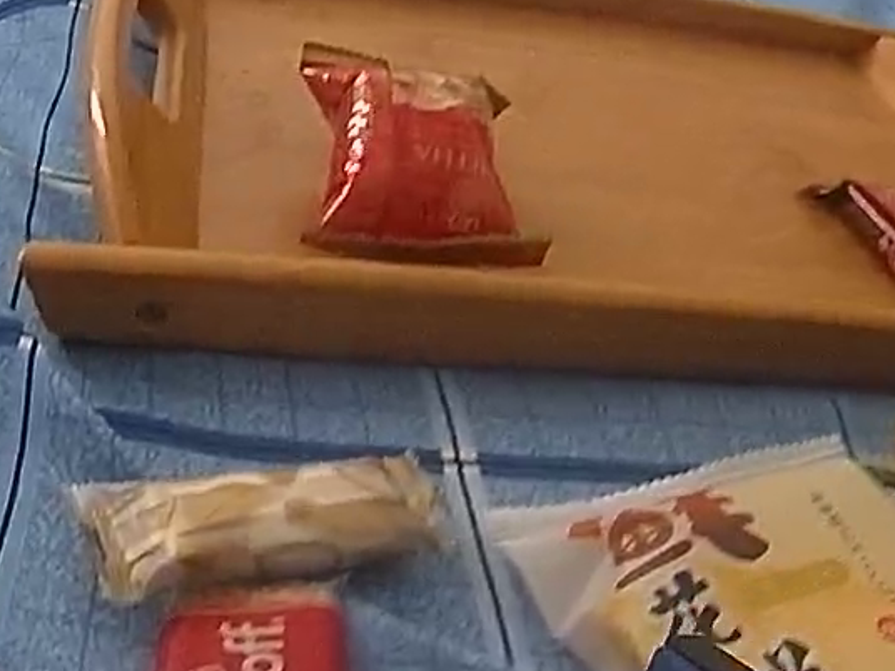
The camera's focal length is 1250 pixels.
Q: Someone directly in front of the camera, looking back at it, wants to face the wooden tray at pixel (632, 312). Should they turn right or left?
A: left
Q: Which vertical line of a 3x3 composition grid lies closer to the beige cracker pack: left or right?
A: left
